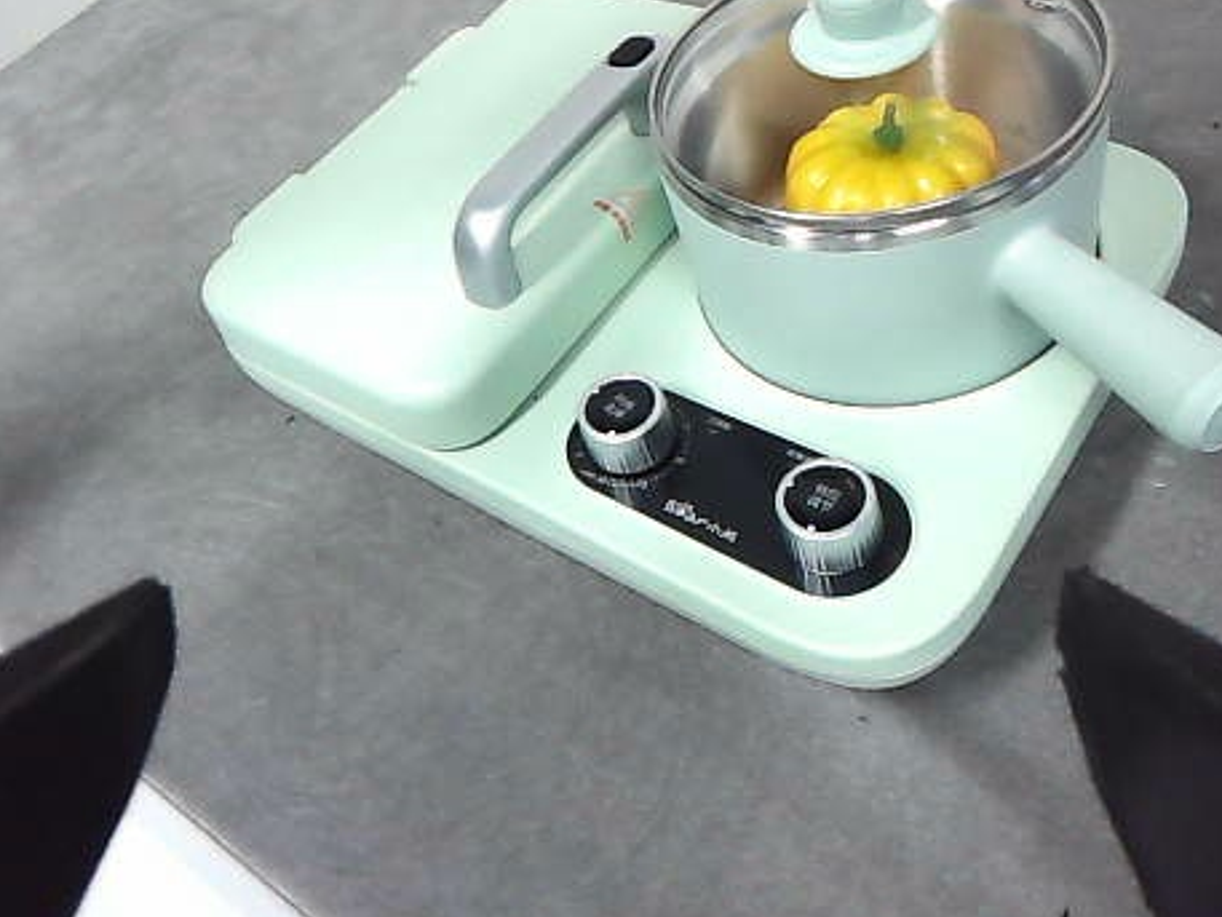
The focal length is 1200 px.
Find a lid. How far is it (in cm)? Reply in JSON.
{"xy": [977, 28], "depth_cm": 43.7}
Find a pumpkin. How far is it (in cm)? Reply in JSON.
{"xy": [894, 153], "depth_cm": 44.3}
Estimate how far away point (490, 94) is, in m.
0.56
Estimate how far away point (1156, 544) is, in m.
0.43
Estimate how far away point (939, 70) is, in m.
0.45
